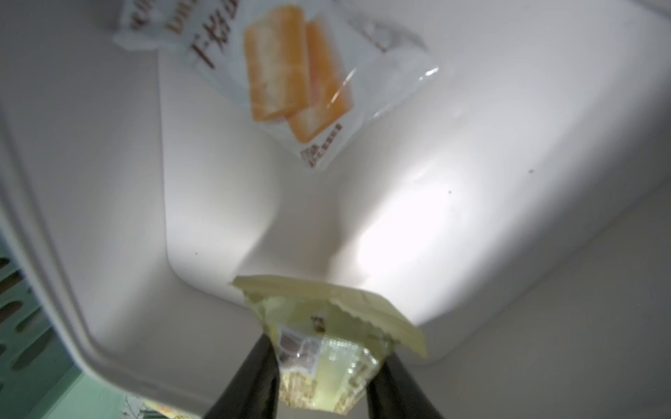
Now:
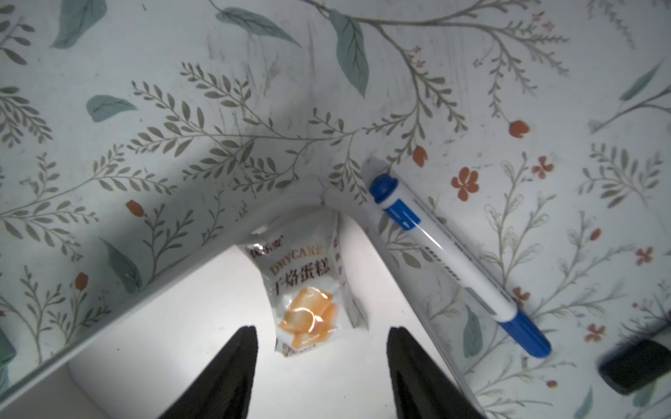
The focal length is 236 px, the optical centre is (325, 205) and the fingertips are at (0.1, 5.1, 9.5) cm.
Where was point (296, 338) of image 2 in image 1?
[294, 124]
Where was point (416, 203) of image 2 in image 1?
out of view
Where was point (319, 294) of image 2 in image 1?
[275, 21]
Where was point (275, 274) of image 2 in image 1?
[180, 31]
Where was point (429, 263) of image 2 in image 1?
out of view
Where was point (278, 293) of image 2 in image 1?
[211, 64]
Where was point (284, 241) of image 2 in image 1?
out of view
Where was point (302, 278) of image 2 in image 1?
[231, 14]
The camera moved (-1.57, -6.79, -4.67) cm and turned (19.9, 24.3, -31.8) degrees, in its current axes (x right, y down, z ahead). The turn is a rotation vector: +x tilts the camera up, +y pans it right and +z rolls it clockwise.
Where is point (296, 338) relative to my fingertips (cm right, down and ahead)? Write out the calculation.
Same point in image 1: (294, 124)
Lens distortion: small
Corrected for the turn = (294, 124) rotated by (-19.9, -24.3, 31.8) degrees = (221, 169)
Parallax in y = 169 - 338 = -169 px
Pixels from centre = 169 - 205 = -36 px
Depth = (focal length * move down - pixels from centre * move ahead) / parallax = (236 * (-6.79) - (-36) * (-4.67)) / (-169) = (-1602.44 - 168.12) / (-169) = -1770.56 / (-169) = 10.5 cm
Right of the camera ~ -1.3 cm
Down from the camera ~ 5.5 cm
Offset = (right, down, depth) - fingertips = (-1.3, 5.5, 10.5) - (0.1, 5.1, 9.5) = (-1.4, 0.4, 1.0) cm
If I closed now, would that point be between the fingertips? maybe
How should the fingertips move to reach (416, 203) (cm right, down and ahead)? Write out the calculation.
Same point in image 1: out of view, so can't triangulate
Estimated depth ~ 11.9 cm
Right of the camera = (x - centre x) * depth / focal length = (416 - 325) * 11.9 / 236 = 4.6 cm
Down from the camera = (y - centre y) * depth / focal length = (203 - 205) * 11.9 / 236 = -0.1 cm
Offset = (right, down, depth) - fingertips = (4.6, -0.1, 11.9) - (0.1, 5.1, 9.5) = (4.5, -5.2, 2.4) cm
If I closed now, would that point be between the fingertips? no
